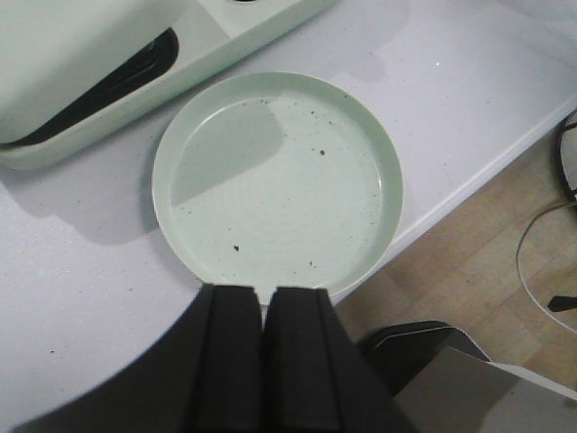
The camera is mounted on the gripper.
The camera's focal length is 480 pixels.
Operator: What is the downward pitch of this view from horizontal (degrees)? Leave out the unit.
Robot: 70
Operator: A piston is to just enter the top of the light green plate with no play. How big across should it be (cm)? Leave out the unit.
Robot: 17.0
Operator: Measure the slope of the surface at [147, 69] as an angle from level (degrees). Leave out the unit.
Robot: 5
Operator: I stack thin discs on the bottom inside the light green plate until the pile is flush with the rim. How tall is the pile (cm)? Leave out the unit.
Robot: 1.5
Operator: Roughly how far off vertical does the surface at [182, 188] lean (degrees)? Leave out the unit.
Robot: 88
